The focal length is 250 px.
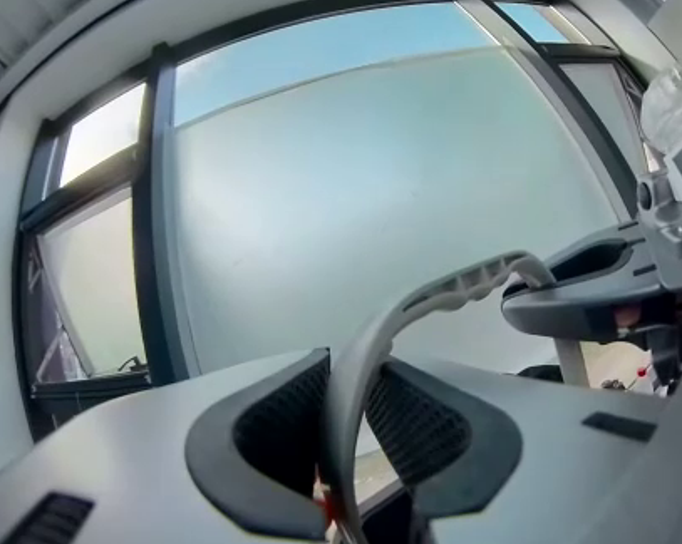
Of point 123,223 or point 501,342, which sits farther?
point 123,223

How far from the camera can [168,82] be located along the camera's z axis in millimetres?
798

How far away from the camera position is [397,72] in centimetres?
78.8

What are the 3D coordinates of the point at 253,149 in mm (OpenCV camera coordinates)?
(-303, -413, 773)

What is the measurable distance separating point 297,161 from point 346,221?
26.4 centimetres

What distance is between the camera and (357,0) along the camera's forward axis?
0.823 m

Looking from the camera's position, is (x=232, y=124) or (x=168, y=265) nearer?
(x=168, y=265)

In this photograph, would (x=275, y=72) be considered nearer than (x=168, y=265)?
No

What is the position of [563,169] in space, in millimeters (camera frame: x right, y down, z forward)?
(853, -352, 723)

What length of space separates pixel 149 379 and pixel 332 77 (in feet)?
3.942

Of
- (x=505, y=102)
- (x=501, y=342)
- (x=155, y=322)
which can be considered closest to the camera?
(x=155, y=322)

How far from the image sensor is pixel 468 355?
0.676 metres

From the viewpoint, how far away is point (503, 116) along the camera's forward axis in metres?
0.752

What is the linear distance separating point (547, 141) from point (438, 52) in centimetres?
59.5

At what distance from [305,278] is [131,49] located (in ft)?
4.672

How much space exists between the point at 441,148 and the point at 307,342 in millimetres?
743

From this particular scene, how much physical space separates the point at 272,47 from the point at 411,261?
110.3 centimetres

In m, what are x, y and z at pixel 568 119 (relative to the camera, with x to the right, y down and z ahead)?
(0.966, -0.591, 0.716)

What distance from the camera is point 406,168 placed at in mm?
743

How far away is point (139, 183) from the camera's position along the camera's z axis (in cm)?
66.3

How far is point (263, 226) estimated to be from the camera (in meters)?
0.740

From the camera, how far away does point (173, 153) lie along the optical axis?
2.591ft

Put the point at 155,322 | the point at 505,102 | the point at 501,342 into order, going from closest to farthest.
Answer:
the point at 155,322, the point at 501,342, the point at 505,102
